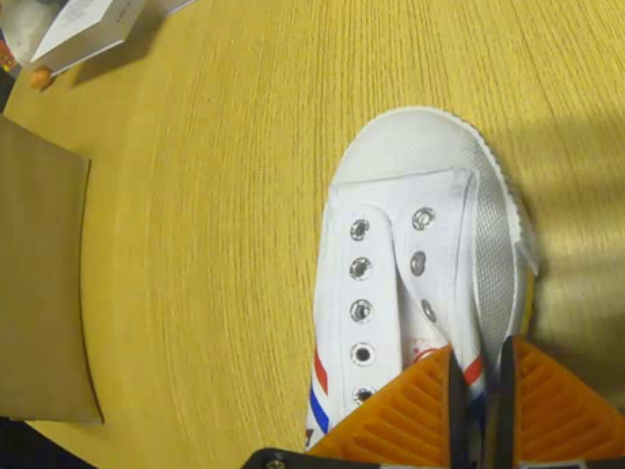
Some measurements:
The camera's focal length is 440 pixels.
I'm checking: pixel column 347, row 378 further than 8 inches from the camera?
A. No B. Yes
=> A
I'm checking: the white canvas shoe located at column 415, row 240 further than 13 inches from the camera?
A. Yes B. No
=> B
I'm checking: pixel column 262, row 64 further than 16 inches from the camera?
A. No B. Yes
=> A
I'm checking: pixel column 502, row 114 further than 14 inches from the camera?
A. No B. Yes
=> A
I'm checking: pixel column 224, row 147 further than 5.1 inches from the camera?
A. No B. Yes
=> B
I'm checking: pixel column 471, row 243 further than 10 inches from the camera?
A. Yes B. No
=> B
